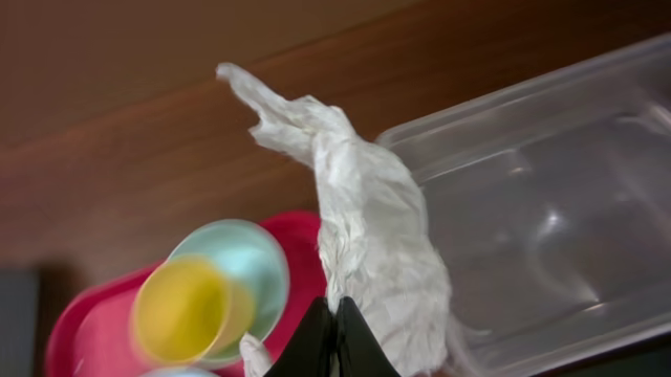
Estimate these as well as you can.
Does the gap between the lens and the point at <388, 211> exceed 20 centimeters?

No.

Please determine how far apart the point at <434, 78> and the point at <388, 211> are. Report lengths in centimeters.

32.2 centimeters.

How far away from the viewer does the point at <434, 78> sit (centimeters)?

40.7 centimeters.

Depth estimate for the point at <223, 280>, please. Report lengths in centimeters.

25.1 centimeters.

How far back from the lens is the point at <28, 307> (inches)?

13.9 inches.

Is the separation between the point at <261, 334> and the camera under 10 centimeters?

No.

